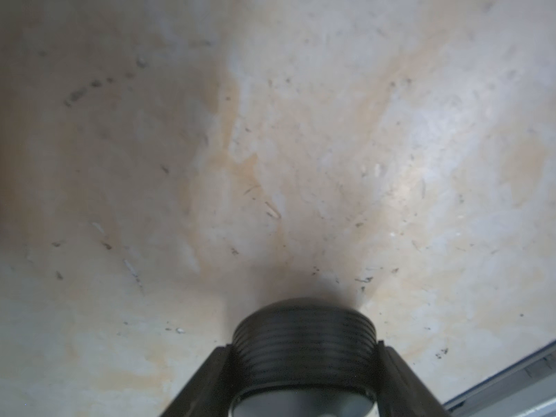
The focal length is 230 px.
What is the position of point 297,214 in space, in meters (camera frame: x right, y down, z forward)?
(0.008, 0.002, 0.087)

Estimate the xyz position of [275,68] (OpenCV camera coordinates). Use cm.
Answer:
(0.0, -3.7, 6.9)

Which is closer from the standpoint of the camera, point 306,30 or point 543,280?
point 306,30

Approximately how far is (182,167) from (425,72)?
0.266 feet

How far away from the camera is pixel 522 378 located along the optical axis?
0.110 meters

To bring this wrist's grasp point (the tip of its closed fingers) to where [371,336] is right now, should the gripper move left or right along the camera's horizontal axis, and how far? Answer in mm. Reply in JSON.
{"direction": "right", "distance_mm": 27}

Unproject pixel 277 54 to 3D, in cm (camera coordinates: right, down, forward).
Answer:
(0.0, -4.0, 6.8)

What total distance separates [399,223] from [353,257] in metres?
0.022

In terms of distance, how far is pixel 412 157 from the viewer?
7.3 centimetres

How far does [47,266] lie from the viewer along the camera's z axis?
0.384ft

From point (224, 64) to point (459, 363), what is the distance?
162 mm

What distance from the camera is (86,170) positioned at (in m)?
0.092

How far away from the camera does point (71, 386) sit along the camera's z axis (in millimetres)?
167

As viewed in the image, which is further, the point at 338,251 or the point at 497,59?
the point at 338,251

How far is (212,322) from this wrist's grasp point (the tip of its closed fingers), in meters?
0.048

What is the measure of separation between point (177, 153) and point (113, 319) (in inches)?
3.92

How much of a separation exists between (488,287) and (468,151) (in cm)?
5.8

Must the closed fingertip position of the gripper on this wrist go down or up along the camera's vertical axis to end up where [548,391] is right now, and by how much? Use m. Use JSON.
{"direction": "down", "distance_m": 0.039}

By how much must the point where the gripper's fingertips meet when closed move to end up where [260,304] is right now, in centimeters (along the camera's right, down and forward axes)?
(-1.5, -1.2, 1.7)

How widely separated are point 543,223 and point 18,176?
0.639 feet

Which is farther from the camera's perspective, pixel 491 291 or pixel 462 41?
pixel 491 291

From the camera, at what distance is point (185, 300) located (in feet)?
0.378

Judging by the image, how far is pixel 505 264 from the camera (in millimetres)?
84

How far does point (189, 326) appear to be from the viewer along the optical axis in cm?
12.3

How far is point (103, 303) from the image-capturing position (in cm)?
12.4
